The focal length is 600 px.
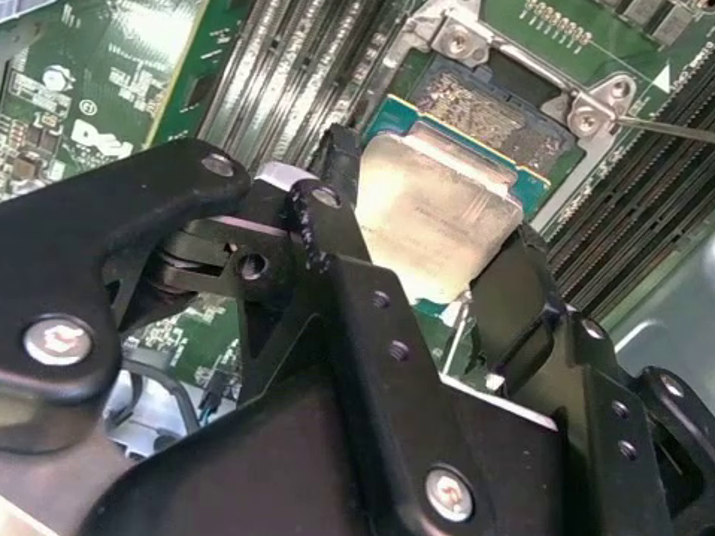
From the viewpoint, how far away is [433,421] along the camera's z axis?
0.070m

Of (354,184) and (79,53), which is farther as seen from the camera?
(79,53)

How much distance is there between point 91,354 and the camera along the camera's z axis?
63 mm

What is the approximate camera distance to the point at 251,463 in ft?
0.205

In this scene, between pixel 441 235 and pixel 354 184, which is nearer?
pixel 354 184

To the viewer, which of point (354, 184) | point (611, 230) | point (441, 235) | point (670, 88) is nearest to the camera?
point (354, 184)

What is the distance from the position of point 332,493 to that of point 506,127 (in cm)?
14.0

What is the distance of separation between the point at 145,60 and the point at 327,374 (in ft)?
0.450

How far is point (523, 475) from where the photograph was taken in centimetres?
7.9

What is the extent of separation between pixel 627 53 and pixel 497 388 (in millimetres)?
107

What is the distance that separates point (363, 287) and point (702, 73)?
5.63 inches

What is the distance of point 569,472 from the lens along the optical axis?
0.267 feet

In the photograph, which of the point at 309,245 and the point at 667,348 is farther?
the point at 667,348

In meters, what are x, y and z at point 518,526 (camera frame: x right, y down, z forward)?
(0.019, 0.031, 0.071)

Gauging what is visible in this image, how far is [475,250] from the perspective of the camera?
14.8 centimetres

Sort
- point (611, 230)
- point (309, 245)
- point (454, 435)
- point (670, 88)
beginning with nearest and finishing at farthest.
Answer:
point (454, 435) → point (309, 245) → point (670, 88) → point (611, 230)

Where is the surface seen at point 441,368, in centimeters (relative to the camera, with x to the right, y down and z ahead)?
(3.4, 4.0, 24.2)

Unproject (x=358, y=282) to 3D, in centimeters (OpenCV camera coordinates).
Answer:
(0.0, 0.2, 8.7)

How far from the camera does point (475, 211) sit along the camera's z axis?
0.464 ft

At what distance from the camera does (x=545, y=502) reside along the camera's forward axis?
7.7 centimetres

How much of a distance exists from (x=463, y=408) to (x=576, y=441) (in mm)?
17

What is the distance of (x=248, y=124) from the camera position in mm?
184
